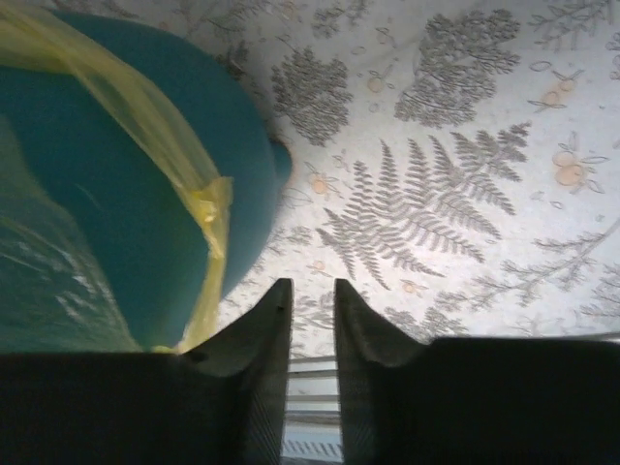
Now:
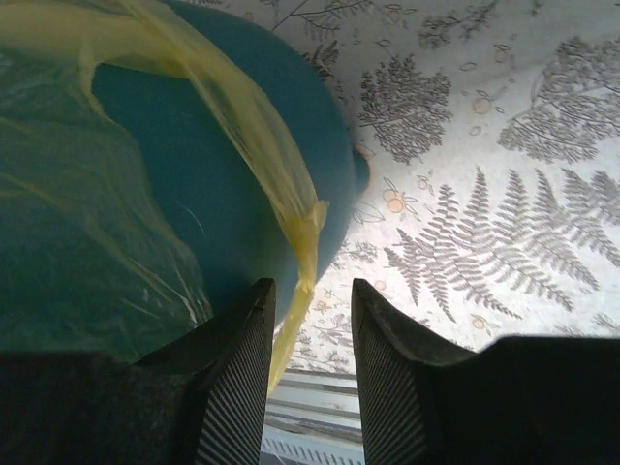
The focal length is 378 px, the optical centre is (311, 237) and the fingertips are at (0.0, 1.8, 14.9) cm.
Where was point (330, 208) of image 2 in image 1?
[236, 185]
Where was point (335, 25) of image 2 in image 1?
[241, 26]
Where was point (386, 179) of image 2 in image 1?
[307, 163]
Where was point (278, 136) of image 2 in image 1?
[170, 120]
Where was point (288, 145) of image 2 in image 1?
[181, 128]
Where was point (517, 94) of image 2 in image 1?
[402, 70]
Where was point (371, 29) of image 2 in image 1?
[272, 26]
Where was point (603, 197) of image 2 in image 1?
[487, 153]
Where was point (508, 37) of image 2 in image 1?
[385, 20]
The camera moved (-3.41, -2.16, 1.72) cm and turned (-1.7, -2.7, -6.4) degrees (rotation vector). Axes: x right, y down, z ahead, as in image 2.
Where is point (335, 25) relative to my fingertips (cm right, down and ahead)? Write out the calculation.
Same point in image 1: (241, 26)
Lens distortion: small
With the camera's turn undone = (241, 26) rotated by (1.7, 2.7, 6.4) degrees = (283, 7)
Disparity in x = 283 - 335 = -52 px
Pixels from centre = 283 - 311 = -28 px
Depth = (focal length × move right - pixels from centre × move ahead) / disparity = (378 × (-3.41) - (-28) × 1.72) / (-52) = (-1288.98 - (-48.16)) / (-52) = -1240.82 / (-52) = 23.9 cm
Right of the camera ≈ 1.5 cm
Down from the camera ≈ -13.6 cm
From the fingertips = (right, down, depth) - fingertips = (1.5, -13.6, 23.9) - (0.0, 1.8, 14.9) = (1.5, -15.4, 9.0) cm
Would closing now pinch that exact spot? no
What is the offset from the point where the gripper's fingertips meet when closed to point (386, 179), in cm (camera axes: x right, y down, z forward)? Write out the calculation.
Same point in image 1: (307, 163)
Lens distortion: small
With the camera's turn undone = (307, 163) rotated by (1.7, 2.7, 6.4) degrees = (334, 152)
Disparity in x = 334 - 386 = -52 px
Pixels from centre = 334 - 311 = 23 px
Depth = (focal length × move right - pixels from centre × move ahead) / disparity = (378 × (-3.41) - 23 × 1.72) / (-52) = (-1288.98 - 39.56) / (-52) = -1328.54 / (-52) = 25.5 cm
Right of the camera = (x - centre x) × depth / focal length = (386 - 311) × 25.5 / 378 = 5.1 cm
Down from the camera = (y - centre y) × depth / focal length = (179 - 237) × 25.5 / 378 = -3.9 cm
From the fingertips = (right, down, depth) - fingertips = (5.1, -3.9, 25.5) - (0.0, 1.8, 14.9) = (5.1, -5.7, 10.6) cm
Would closing now pinch that exact spot? no
